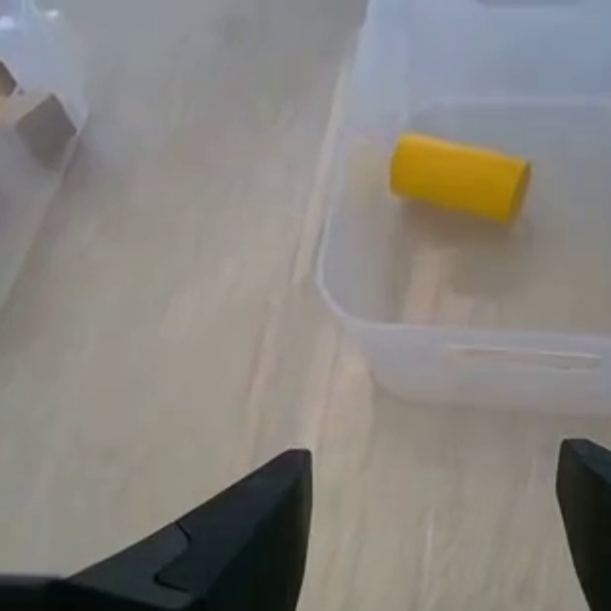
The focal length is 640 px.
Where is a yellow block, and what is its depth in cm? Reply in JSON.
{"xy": [469, 178], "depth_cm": 28.9}
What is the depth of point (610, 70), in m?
0.340
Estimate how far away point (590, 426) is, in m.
0.264
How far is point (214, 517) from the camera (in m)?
0.075
